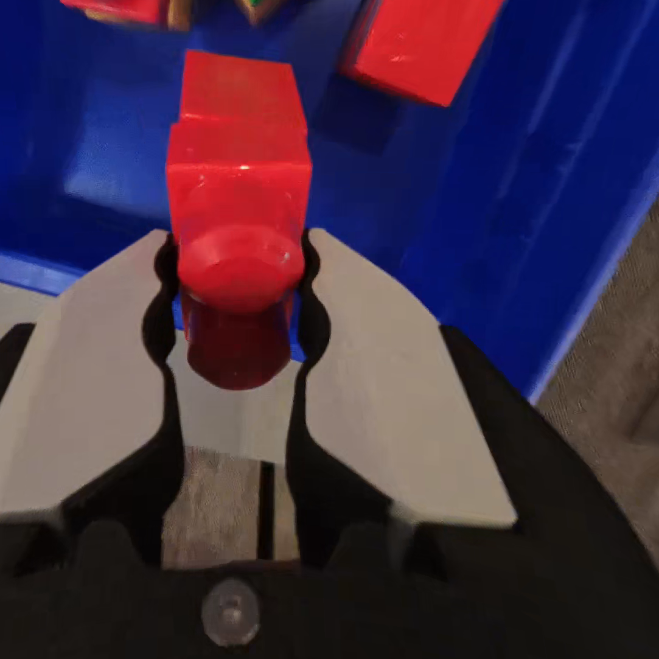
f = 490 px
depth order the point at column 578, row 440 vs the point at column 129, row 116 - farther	The point at column 578, row 440.
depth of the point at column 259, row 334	0.116 m.
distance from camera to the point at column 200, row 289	0.100 m.
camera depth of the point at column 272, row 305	0.109 m.
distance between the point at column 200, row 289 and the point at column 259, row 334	0.021 m.
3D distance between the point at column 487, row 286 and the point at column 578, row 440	1.209 m.
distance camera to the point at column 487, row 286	0.186 m.
